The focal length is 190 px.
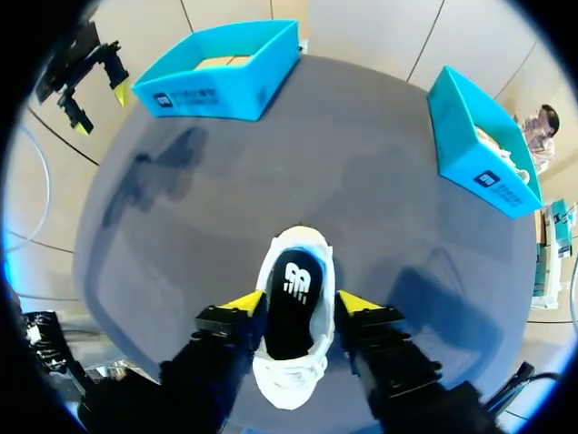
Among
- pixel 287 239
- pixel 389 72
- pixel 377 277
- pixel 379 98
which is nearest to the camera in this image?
pixel 287 239

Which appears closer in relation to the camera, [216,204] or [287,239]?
[287,239]

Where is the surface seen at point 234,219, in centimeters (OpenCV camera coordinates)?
(-9.3, 0.4, 31.5)

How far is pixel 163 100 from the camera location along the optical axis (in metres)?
0.333

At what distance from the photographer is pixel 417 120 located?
0.354 m

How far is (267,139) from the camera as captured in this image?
1.156 feet

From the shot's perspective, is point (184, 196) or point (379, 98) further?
point (379, 98)

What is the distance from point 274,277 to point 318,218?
132 millimetres

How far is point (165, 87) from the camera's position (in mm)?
289

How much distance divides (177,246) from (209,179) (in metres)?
0.138

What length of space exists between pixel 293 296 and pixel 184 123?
1.515 ft

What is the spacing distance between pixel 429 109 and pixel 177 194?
26.20 inches

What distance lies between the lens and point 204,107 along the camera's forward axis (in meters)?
0.351

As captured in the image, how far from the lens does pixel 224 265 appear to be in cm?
29.7

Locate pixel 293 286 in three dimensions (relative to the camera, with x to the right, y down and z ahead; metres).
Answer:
(0.005, 0.080, 0.213)

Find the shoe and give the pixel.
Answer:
(291, 362)

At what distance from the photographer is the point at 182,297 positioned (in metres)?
0.286

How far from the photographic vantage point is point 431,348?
22.8 cm
